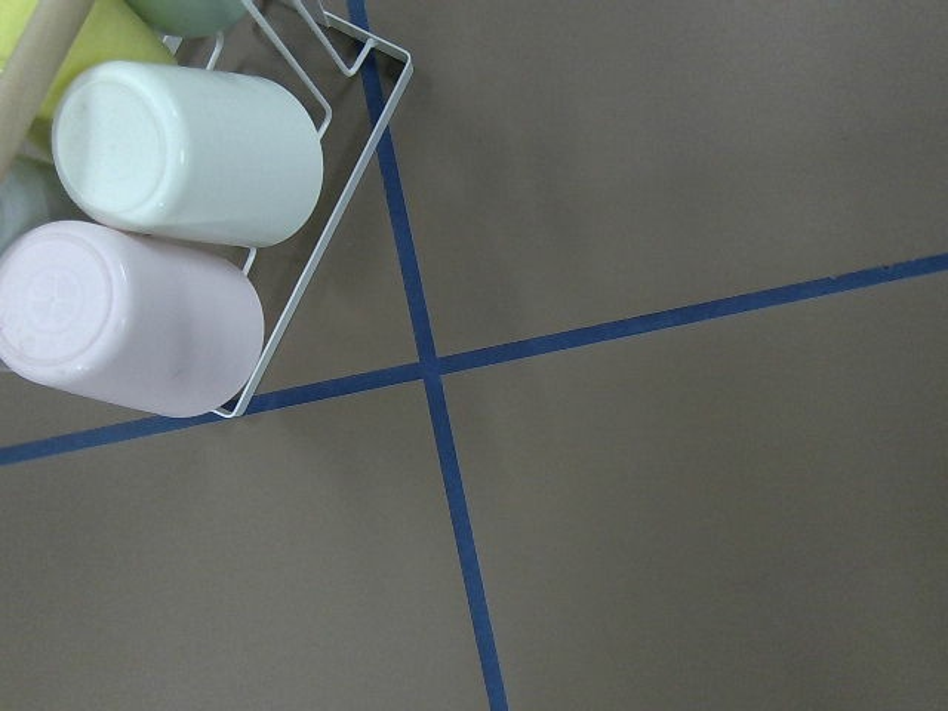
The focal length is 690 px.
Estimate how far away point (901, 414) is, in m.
0.389
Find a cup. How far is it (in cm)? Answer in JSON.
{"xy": [145, 325], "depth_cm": 24.0}
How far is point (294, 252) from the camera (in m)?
0.395
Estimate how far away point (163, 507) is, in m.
0.392
